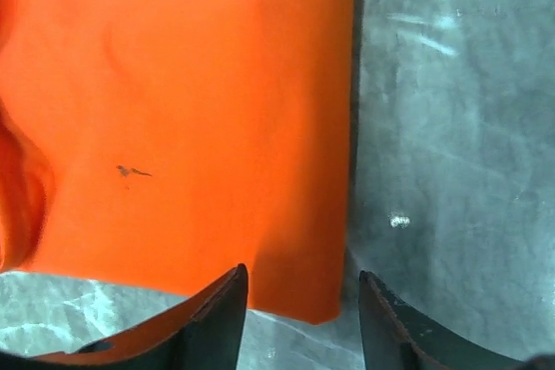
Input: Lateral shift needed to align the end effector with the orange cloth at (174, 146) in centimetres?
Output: Left by 5.6 centimetres
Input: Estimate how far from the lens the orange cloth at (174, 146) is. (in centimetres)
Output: About 16.5 centimetres
